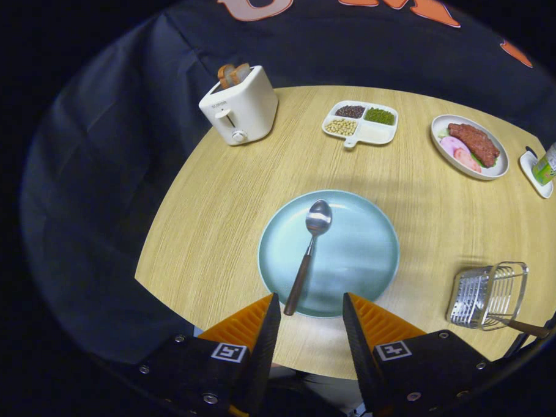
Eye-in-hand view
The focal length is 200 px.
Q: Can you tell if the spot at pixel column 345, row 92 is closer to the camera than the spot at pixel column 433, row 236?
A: No
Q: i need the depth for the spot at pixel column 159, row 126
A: 711 mm
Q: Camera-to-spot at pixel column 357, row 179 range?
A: 342 mm
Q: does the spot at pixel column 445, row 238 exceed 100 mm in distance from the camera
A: Yes
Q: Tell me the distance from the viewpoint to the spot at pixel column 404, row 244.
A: 259 mm
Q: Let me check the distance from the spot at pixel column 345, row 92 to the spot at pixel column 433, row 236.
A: 548 mm
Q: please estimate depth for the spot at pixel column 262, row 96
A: 411 mm
